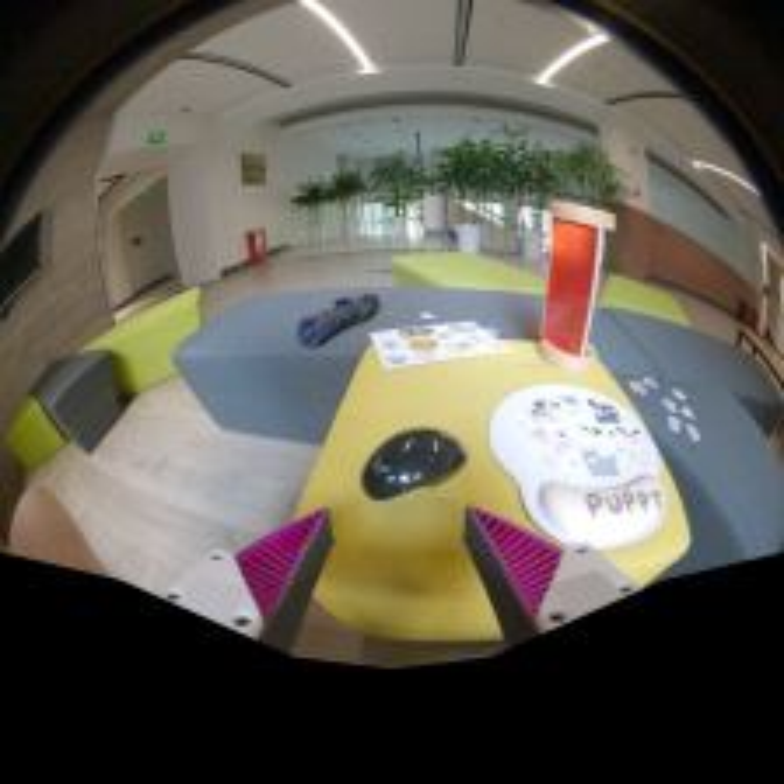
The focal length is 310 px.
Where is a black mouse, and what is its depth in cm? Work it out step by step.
Location: (414, 460)
Endpoints: (363, 475), (460, 446)
Size in the image = √((460 - 363)² + (475 - 446)²) = 101 px
True size ≈ 9.2 cm
Distance = focal length × true size / size in the image = 310 × 9.2 / 101 = 28.2 cm
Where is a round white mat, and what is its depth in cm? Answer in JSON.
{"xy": [579, 453], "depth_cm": 27.5}
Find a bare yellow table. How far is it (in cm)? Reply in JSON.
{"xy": [369, 526], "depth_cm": 23.9}
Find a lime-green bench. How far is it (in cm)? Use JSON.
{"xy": [141, 341], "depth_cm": 114.2}
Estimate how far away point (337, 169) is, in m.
5.814
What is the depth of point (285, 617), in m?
0.072
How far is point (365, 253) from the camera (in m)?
4.221
